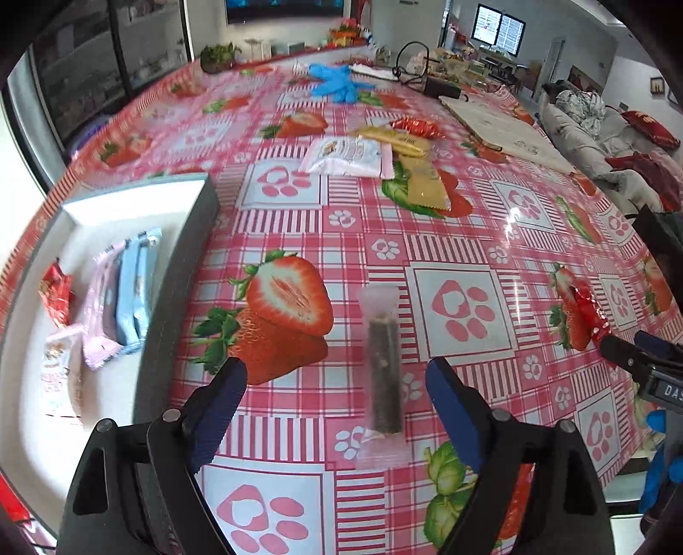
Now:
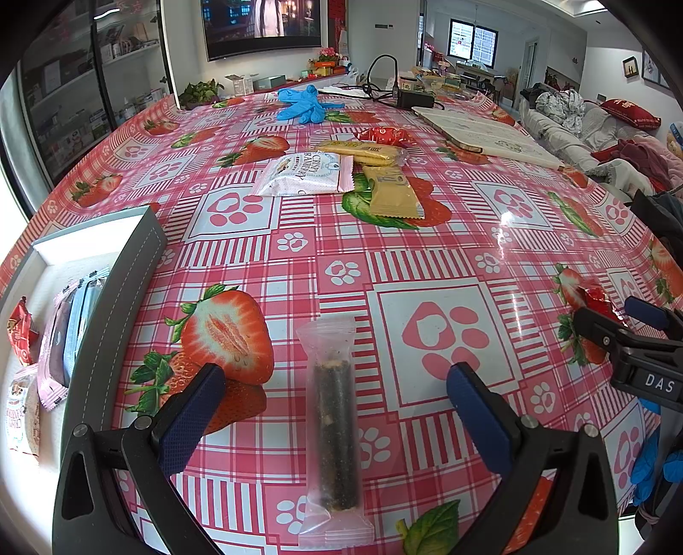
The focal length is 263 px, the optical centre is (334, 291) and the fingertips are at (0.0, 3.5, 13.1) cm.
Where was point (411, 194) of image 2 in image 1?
[441, 187]
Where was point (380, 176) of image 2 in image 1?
[415, 167]
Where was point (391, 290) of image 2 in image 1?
[424, 267]
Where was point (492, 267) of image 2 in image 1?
[502, 258]
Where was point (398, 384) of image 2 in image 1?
[428, 341]
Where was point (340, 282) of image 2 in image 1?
[383, 257]
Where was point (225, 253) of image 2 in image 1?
[281, 223]
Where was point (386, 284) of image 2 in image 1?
[420, 262]
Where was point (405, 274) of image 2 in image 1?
[434, 256]
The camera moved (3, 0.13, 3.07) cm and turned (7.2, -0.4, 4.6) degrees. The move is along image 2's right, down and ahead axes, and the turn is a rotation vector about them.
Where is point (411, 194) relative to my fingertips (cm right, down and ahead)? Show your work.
Same point in image 1: (441, 187)
Lens distortion: too large to triangulate
Depth by eye: about 17.3 cm
Right of the camera: about 5.5 cm
Down from the camera: about -6.9 cm
From the fingertips = (right, down, depth) - fingertips = (5.5, -6.9, 17.3) - (0.0, 3.5, 13.1) = (5.5, -10.4, 4.2) cm
Between the fingers? no
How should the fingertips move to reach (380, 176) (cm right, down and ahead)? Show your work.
Same point in image 1: (415, 167)
Lens distortion: too large to triangulate
Depth by eye: about 18.4 cm
Right of the camera: about 3.5 cm
Down from the camera: about -8.7 cm
From the fingertips = (right, down, depth) - fingertips = (3.5, -8.7, 18.4) - (0.0, 3.5, 13.1) = (3.5, -12.2, 5.3) cm
Between the fingers? no
